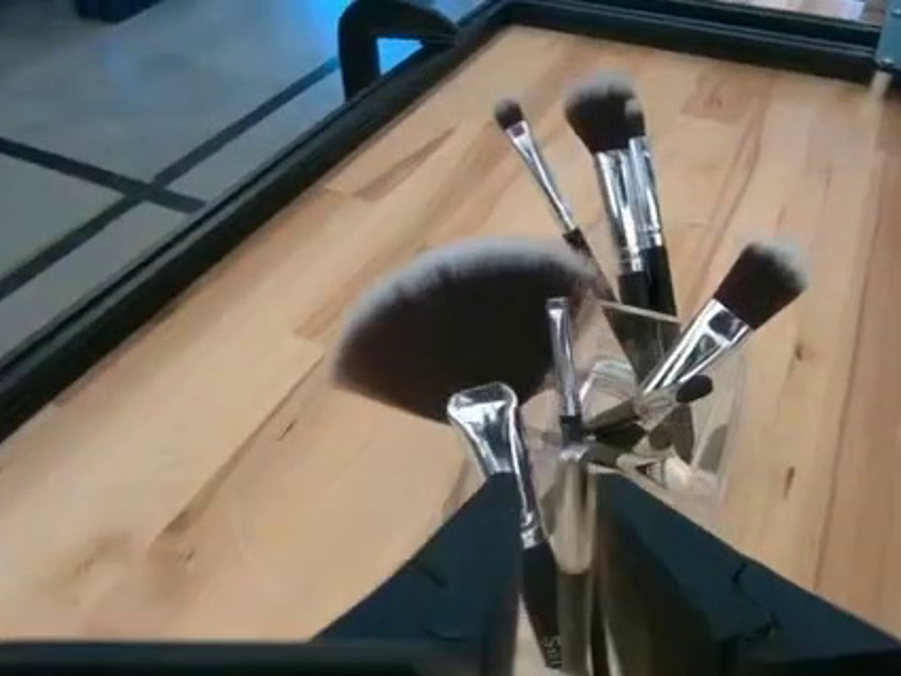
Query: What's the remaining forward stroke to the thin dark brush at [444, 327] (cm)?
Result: 7.5 centimetres from the fingertips.
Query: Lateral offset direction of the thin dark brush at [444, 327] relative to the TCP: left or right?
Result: I'm going with left.
